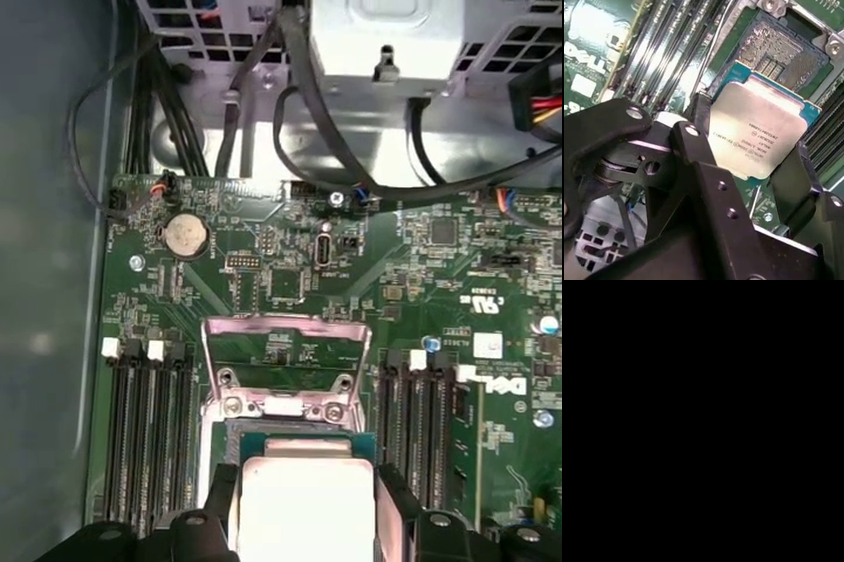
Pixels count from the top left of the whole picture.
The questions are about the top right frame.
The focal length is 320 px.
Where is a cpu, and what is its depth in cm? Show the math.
Pixel: (760, 132)
Edges: (712, 102), (791, 149)
Apparent size = sqrt((791 - 712)**2 + (149 - 102)**2) = 92 px
Physical size ~ 4.3 cm
Distance = focal length * physical size / apparent size = 320 * 4.3 / 92 = 15.0 cm
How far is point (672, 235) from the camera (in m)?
0.073
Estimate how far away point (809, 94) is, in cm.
20.4
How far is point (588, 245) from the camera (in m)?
0.280
